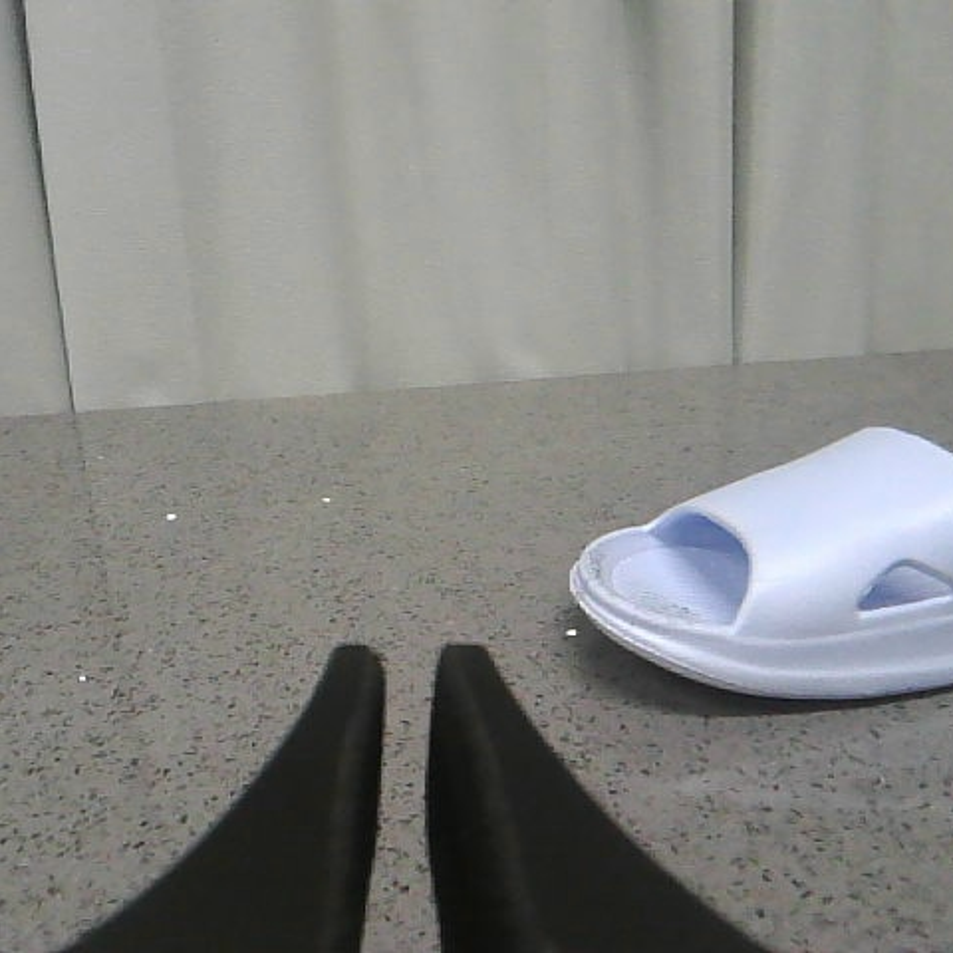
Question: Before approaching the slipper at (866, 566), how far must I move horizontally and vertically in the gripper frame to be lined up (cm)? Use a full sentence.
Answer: In the gripper's own frame, pointing the fingers straight at the slipper at (866, 566) calls for a shift of 13.7 centimeters right and 6.5 centimeters down.

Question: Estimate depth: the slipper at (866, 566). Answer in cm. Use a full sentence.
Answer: Measured from the camera, the slipper at (866, 566) is 29.0 centimeters away.

